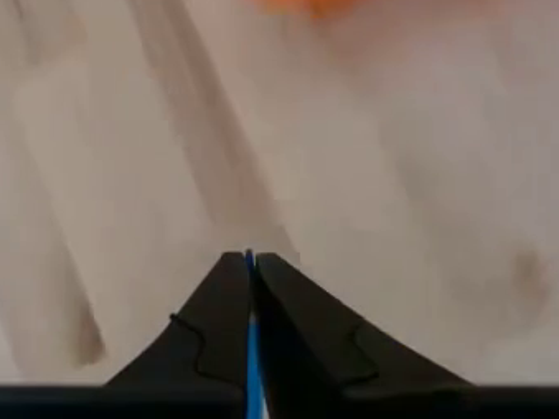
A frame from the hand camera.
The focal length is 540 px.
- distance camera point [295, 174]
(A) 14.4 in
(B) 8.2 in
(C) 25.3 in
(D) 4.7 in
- B
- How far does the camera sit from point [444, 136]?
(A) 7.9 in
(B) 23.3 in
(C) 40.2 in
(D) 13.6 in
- A
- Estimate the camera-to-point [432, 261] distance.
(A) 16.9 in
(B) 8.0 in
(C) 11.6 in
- B
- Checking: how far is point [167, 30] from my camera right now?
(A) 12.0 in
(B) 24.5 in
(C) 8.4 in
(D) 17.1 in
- C
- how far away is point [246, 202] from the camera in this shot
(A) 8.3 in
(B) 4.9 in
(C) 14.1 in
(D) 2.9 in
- A
